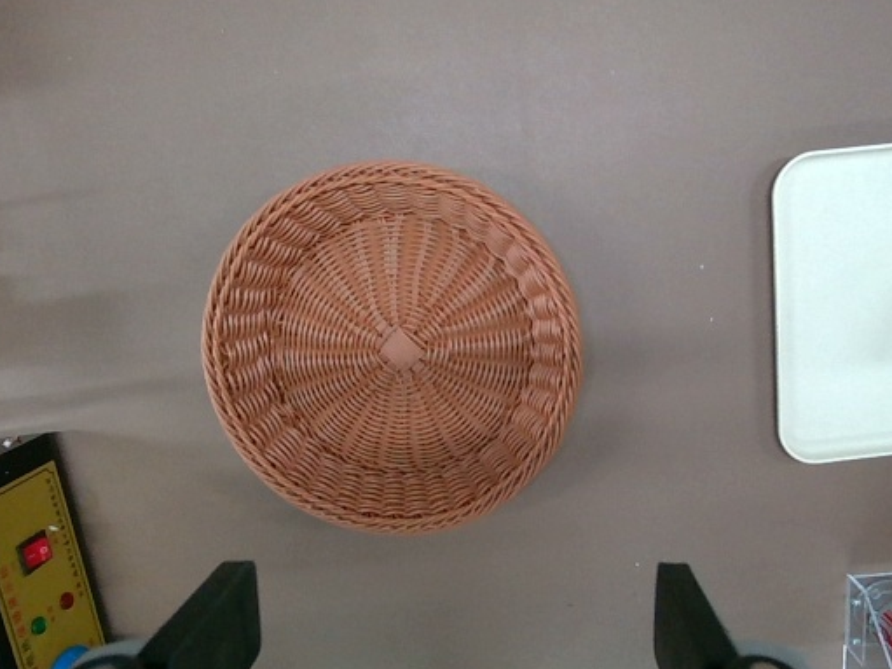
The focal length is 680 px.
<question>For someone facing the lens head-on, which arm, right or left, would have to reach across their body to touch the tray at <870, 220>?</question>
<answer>right</answer>
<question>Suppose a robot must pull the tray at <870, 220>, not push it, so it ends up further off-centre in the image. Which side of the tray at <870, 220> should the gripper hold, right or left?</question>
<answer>right</answer>
